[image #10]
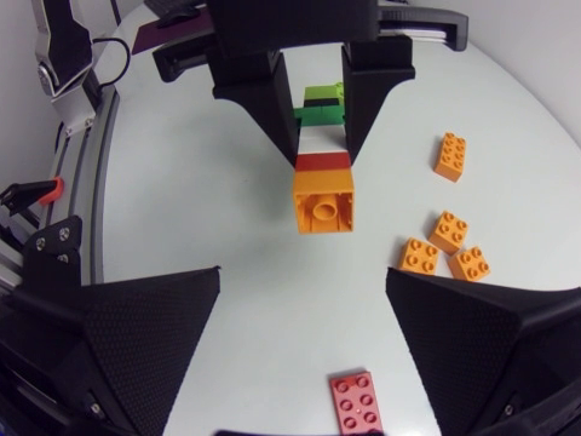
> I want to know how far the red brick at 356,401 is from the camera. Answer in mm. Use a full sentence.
The estimated depth of the red brick at 356,401 from the camera is 172 mm.
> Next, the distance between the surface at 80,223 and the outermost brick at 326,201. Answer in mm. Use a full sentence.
Taking depth into account, the surface at 80,223 and the outermost brick at 326,201 are 238 mm apart.
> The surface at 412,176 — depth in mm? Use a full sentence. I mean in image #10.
The camera sees the surface at 412,176 at a depth of 289 mm.
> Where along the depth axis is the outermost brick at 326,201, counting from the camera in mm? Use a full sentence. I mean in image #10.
In camera coordinates, the outermost brick at 326,201 has a depth of 144 mm.
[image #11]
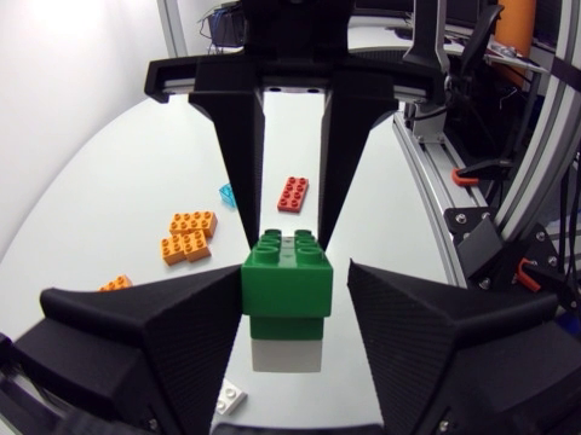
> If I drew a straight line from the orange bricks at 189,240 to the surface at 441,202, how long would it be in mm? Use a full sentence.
The Euclidean distance from the orange bricks at 189,240 to the surface at 441,202 measures 328 mm.
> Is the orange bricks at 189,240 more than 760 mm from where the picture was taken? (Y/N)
N
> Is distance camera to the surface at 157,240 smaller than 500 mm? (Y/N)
Y
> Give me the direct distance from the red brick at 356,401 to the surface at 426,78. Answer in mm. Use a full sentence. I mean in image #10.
A string stretched from the red brick at 356,401 to the surface at 426,78 would measure 490 mm.
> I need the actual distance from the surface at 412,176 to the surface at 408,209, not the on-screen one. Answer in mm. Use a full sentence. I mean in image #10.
The straight-line distance between the surface at 412,176 and the surface at 408,209 is 47 mm.
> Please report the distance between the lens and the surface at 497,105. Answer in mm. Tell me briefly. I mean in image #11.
The surface at 497,105 is at a depth of 1194 mm.
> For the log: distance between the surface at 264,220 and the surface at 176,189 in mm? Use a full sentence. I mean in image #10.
A straight line from the surface at 264,220 to the surface at 176,189 would be 106 mm long.
